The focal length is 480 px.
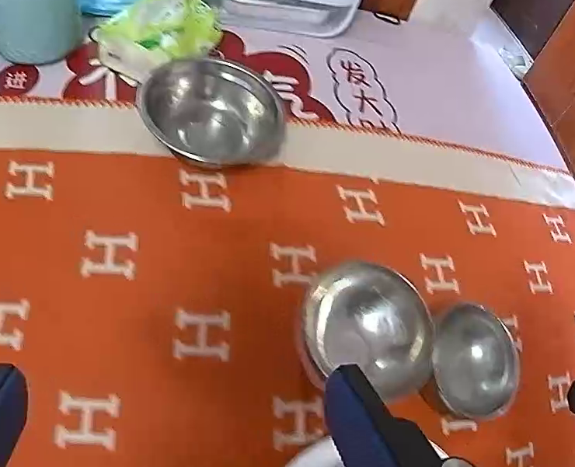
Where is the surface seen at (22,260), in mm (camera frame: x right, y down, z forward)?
(-231, 23, 372)

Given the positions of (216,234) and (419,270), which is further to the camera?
(419,270)

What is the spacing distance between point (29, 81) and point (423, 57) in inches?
24.20

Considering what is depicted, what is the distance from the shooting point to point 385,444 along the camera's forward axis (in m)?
0.088

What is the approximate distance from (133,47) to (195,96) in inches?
3.55

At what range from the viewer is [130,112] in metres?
0.497

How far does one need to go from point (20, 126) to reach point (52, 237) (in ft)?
0.488

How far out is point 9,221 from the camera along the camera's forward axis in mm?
387

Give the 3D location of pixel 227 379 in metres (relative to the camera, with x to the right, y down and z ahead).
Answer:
(-0.047, 0.121, 0.382)

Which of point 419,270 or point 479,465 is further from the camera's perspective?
point 419,270

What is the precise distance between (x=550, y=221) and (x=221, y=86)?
50.6 centimetres

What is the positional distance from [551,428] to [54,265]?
0.562 m

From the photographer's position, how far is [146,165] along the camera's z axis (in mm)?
466

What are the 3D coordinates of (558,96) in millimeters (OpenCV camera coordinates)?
(1390, -662, 2045)

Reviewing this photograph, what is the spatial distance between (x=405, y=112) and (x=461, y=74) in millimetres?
215

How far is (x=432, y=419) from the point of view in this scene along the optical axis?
1.386 ft

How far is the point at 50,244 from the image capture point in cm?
39.0

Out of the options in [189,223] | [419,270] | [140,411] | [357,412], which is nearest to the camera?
[357,412]

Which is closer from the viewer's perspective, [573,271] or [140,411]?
[140,411]

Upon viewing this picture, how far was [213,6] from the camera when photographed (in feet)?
1.993

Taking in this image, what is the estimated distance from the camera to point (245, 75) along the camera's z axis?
51.3 centimetres

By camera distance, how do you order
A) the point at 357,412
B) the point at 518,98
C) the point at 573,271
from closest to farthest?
1. the point at 357,412
2. the point at 573,271
3. the point at 518,98

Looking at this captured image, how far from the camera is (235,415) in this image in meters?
0.368
